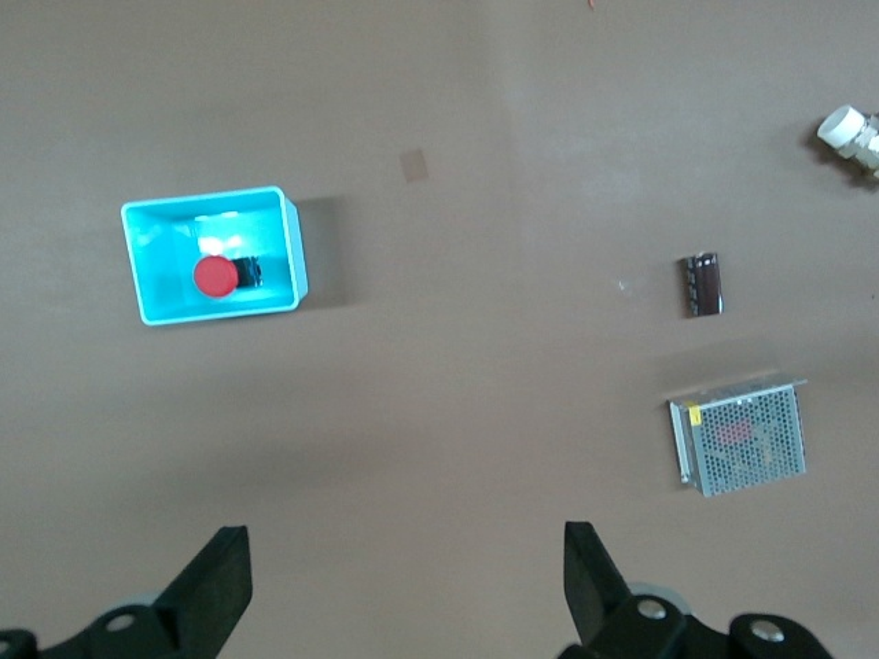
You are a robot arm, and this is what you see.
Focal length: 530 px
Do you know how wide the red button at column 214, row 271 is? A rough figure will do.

around 4 centimeters

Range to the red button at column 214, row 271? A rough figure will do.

around 46 centimeters

